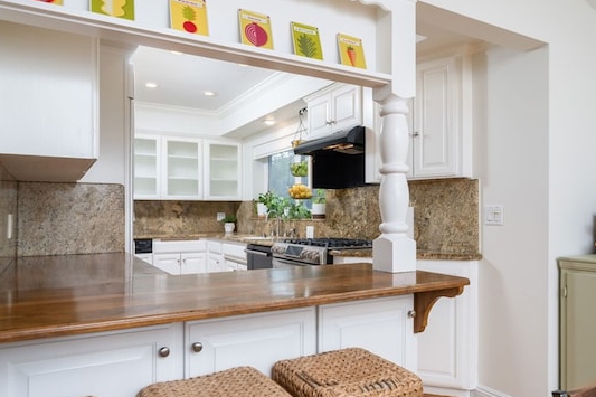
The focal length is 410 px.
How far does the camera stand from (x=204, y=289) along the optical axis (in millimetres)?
1321

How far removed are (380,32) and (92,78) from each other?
117 centimetres

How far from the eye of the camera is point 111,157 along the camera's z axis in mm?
2790

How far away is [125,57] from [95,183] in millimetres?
886

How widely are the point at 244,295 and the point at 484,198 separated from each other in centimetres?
203

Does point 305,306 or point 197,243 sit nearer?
point 305,306

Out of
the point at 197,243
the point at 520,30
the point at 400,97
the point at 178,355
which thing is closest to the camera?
the point at 178,355

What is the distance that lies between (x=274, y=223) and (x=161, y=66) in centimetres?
206

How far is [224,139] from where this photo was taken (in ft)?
18.5

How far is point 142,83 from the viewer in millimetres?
4261

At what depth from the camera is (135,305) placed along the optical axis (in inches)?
42.5

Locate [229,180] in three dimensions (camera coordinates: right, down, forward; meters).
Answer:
(-0.93, -0.24, 5.66)

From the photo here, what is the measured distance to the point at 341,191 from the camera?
12.4ft

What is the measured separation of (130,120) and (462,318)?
101 inches

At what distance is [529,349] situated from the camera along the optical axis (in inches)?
94.5

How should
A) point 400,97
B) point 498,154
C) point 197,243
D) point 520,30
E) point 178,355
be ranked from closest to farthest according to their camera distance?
point 178,355
point 400,97
point 520,30
point 498,154
point 197,243

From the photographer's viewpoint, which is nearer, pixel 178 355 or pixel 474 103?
pixel 178 355

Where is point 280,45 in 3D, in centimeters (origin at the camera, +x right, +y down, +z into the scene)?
(-7, -57, 155)

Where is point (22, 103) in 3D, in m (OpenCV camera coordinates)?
(-0.97, -0.33, 1.45)

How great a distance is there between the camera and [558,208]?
2388 mm

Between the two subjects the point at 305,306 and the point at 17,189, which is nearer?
the point at 305,306

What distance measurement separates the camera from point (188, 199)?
532 centimetres

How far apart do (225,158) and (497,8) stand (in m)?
4.09
